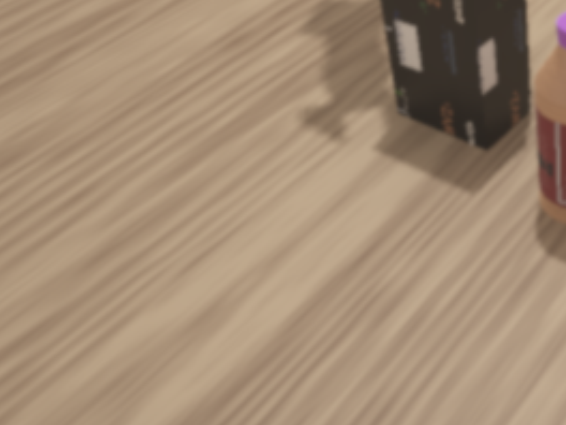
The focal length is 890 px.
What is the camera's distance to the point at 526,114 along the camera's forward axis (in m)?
0.719

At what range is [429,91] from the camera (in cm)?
70.7

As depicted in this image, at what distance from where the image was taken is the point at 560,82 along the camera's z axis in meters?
0.550

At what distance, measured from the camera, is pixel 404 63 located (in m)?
0.711

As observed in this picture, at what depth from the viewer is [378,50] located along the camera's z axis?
84.1 cm

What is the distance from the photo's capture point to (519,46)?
0.671 metres

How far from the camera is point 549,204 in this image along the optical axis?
0.622 meters

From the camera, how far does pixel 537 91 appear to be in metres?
0.570

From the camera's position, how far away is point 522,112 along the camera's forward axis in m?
0.712
